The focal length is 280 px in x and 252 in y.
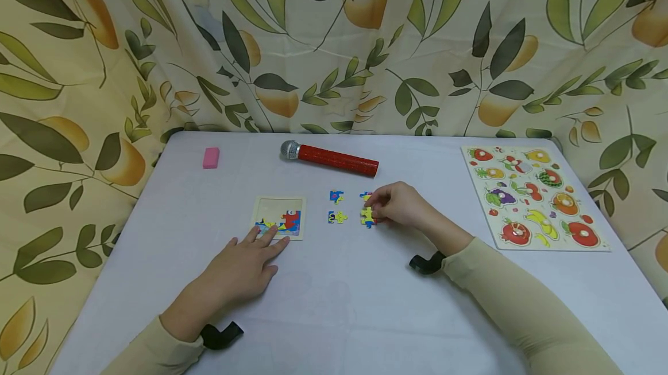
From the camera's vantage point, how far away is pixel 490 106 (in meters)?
0.642

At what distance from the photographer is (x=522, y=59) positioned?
0.544 meters

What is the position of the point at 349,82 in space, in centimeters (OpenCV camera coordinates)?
(3.3, -25.2, 58.9)

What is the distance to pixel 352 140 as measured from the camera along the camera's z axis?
70.2 centimetres

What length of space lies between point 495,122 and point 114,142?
0.826 m

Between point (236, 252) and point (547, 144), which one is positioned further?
point (547, 144)

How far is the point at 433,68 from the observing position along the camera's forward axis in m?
0.557

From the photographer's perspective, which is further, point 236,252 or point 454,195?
point 454,195

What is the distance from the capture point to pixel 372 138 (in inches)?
28.08

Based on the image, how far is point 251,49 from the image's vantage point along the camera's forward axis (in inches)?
20.44

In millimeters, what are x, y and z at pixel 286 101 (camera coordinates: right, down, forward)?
(-107, -216, 615)

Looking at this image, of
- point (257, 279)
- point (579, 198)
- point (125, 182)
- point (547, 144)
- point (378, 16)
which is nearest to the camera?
point (257, 279)

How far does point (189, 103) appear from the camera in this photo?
65.5 cm

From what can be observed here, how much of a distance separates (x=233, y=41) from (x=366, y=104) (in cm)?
30.5

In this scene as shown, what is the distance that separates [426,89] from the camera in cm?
59.7

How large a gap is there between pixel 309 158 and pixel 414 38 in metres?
0.338

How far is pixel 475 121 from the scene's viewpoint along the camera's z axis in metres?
0.692

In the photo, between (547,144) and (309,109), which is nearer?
(309,109)

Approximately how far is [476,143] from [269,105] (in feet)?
1.743

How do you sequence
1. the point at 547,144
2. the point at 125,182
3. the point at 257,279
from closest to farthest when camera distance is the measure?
the point at 257,279, the point at 125,182, the point at 547,144

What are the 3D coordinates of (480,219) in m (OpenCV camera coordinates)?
(0.304, 0.072, 0.579)

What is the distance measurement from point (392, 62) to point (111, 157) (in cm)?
57.1

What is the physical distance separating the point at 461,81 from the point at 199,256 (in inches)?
25.98
